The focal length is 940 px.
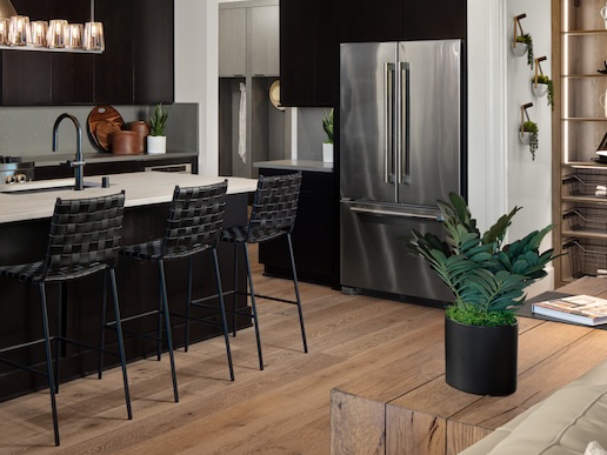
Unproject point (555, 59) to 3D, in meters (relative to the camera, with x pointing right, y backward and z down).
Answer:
(1.81, -7.16, -1.23)

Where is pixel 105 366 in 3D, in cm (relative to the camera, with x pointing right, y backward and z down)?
(-100, -473, 71)

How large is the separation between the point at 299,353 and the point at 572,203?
3.14m

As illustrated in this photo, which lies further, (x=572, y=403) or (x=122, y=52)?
(x=122, y=52)

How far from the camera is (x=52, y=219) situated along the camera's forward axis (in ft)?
12.7

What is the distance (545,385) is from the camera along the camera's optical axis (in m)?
2.35

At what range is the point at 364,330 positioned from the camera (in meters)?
5.69

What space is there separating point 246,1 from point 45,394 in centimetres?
642

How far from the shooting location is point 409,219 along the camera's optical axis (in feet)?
20.9

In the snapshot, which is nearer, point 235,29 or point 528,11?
point 528,11

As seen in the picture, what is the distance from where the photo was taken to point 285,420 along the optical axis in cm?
410

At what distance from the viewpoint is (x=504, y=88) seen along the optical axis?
6.07m

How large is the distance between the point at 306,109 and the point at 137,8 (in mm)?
1724

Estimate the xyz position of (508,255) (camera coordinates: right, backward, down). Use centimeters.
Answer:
(44, -216, 6)

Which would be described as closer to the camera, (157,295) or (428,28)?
(157,295)

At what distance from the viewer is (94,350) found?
4.56m

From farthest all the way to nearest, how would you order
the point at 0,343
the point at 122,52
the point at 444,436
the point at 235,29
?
the point at 235,29
the point at 122,52
the point at 0,343
the point at 444,436

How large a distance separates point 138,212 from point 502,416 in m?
3.06

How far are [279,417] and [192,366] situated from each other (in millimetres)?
866

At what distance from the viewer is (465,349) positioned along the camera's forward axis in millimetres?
2237

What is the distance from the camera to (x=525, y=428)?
1.53 metres

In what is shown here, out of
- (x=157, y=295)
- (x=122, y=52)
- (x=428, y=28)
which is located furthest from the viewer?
(x=122, y=52)

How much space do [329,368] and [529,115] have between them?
277cm
